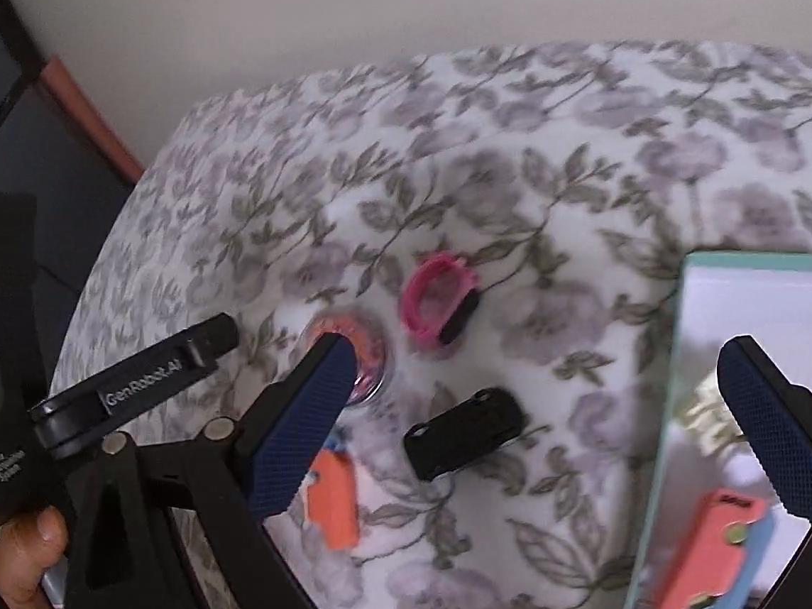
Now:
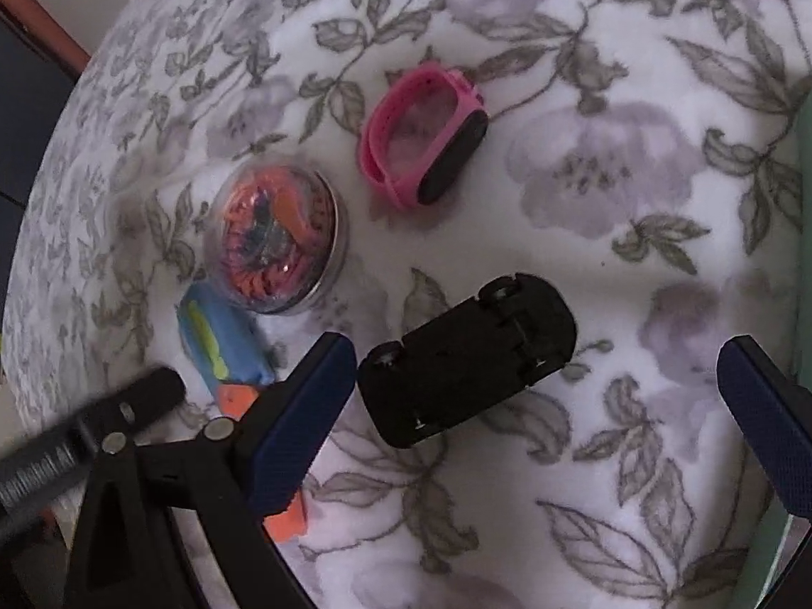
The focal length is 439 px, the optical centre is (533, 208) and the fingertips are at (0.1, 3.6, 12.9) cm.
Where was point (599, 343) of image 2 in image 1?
[544, 426]
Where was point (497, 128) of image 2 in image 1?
[487, 297]
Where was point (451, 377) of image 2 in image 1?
[455, 442]
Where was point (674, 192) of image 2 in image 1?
[593, 337]
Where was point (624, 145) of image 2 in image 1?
[563, 309]
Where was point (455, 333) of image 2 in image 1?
[457, 418]
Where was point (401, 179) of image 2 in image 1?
[428, 329]
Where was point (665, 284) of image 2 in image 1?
[584, 393]
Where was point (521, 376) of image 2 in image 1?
[493, 441]
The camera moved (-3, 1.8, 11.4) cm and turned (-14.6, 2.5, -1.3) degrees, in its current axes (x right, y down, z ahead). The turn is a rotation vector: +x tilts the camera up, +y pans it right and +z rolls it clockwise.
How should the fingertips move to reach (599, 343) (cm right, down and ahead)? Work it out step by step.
Match in image 1: (544, 426)
Lens distortion: large, but it has little effect on this depth
With the camera's turn undone = (544, 426) rotated by (14.6, -2.5, 1.3) degrees = (521, 300)
Shift in x = 521 − 599 = -78 px
Pixels from centre = 521 − 533 = -12 px
Depth = (focal length × move right − pixels from centre × move ahead) / shift = (439 × (-3) − (-12) × 11.4) / (-78) = (-1317 − (-136.8)) / (-78) = -1180.2 / (-78) = 15.1 cm
Right of the camera ≈ 2.4 cm
Down from the camera ≈ 4.8 cm
From the fingertips = (right, down, depth) − fingertips = (2.4, 4.8, 15.1) − (0.1, 3.6, 12.9) = (2.3, 1.2, 2.2) cm
Between the fingers? no
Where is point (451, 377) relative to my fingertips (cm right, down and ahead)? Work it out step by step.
Match in image 1: (455, 442)
Lens distortion: too large to triangulate
Depth ≈ 12.6 cm
Right of the camera ≈ -2.5 cm
Down from the camera ≈ 5.2 cm
From the fingertips = (right, down, depth) − fingertips = (-2.5, 5.2, 12.6) − (0.1, 3.6, 12.9) = (-2.6, 1.6, -0.3) cm
Between the fingers? maybe
